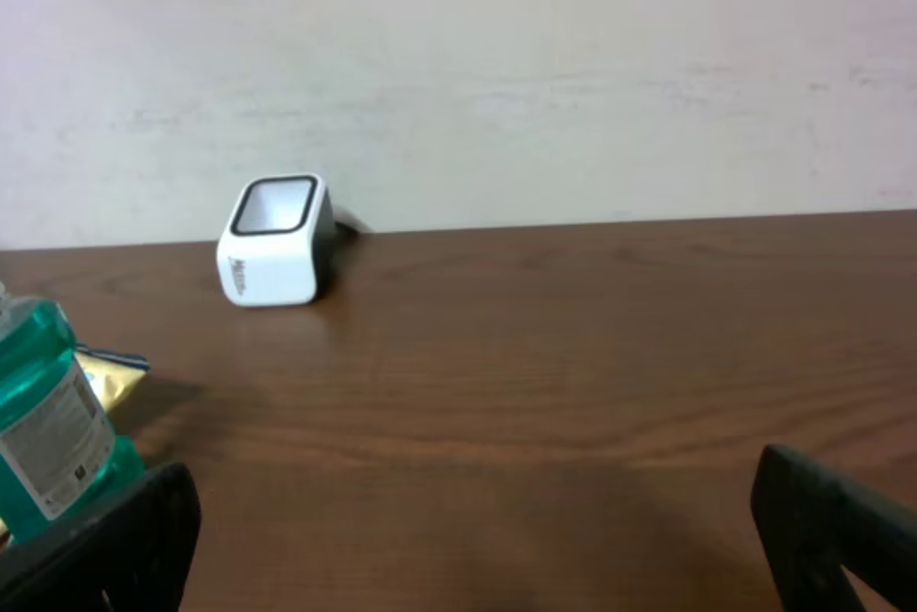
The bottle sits 9.8 in from the gripper's fingertips.
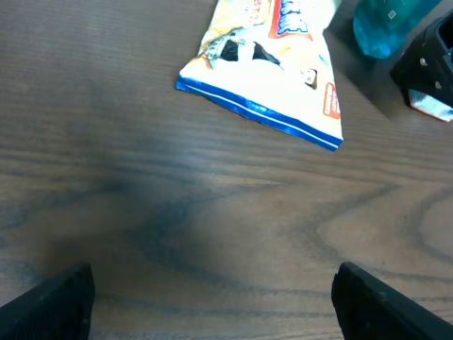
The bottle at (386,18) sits 11.8 in from the gripper's fingertips.
